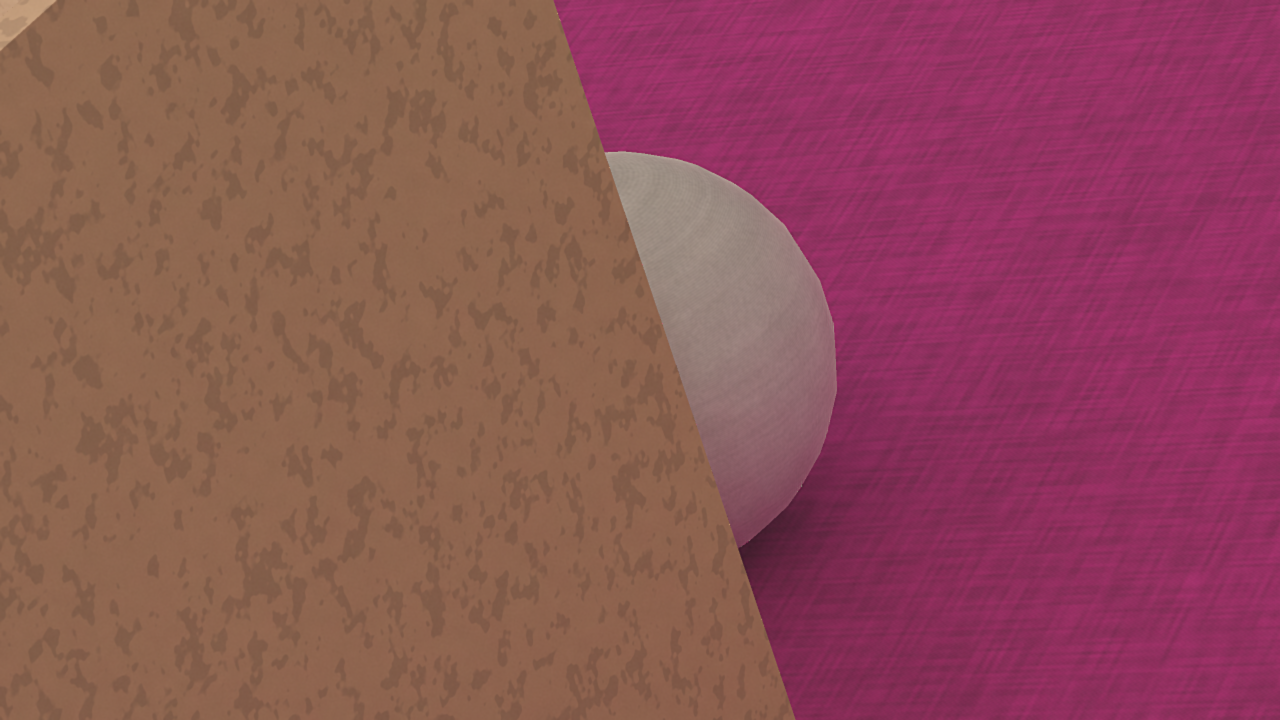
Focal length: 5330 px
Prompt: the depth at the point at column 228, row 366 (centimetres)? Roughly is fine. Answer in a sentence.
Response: Along the camera's viewing axis, the point at column 228, row 366 is 58 centimetres out.

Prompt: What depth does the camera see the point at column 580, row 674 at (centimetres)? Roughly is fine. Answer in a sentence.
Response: Seen from the camera, the point at column 580, row 674 lies at a depth of 64 centimetres.

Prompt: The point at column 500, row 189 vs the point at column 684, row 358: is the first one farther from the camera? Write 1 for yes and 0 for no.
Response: 0

